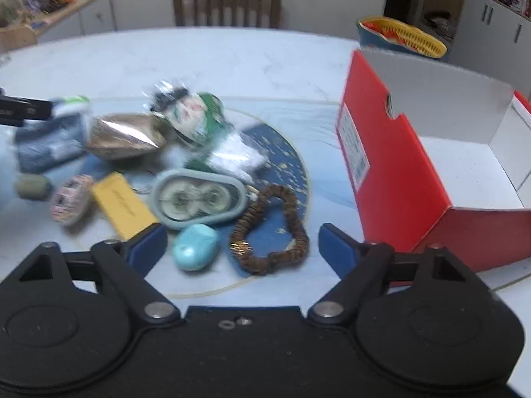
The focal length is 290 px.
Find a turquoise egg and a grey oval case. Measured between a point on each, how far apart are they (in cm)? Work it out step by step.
Turquoise egg: at (195, 246), depth ≈ 20.2 cm
Grey oval case: at (197, 200), depth ≈ 23.4 cm
Gap in the image plane ≈ 3.0 cm
Depth gap = 23.4 - 20.2 = 3.2 cm
Distance = sqrt(gap in the image plane^2 + depth gap^2) = sqrt(3.0^2 + 3.2^2) = 4.4 cm
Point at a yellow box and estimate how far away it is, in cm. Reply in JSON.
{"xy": [122, 202], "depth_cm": 21.5}
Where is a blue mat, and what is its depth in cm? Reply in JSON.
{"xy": [282, 145], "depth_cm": 32.0}
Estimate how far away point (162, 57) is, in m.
0.484
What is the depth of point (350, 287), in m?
0.065
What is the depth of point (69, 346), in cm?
3.8
